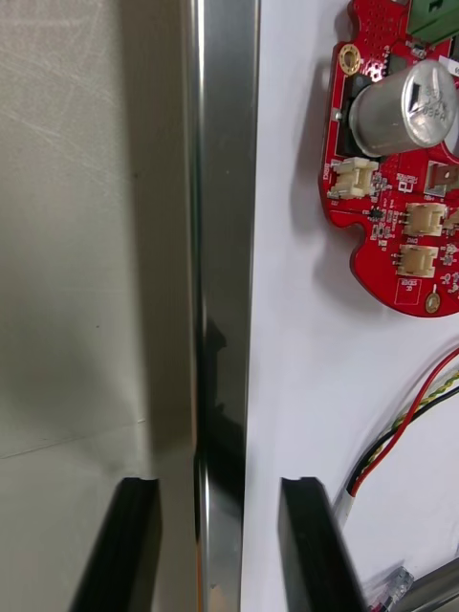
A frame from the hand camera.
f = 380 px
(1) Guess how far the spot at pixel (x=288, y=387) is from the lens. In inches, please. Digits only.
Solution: 5.0
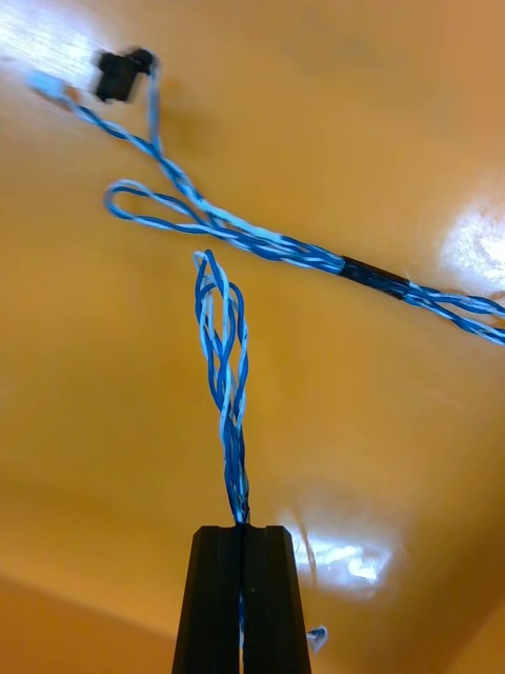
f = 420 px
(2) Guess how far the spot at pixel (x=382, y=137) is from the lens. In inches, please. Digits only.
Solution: 4.3
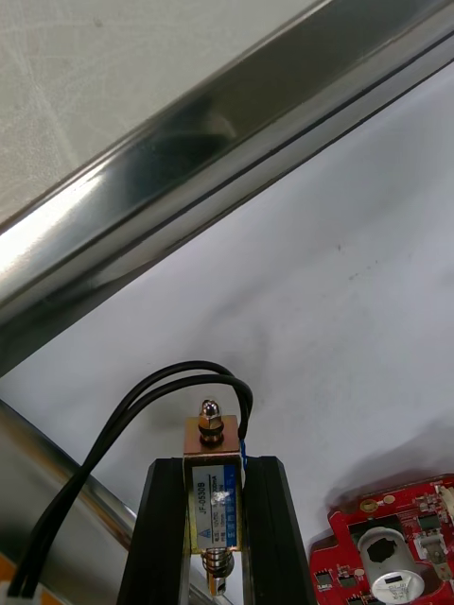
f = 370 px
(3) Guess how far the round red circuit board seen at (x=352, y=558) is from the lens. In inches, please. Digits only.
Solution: 5.2
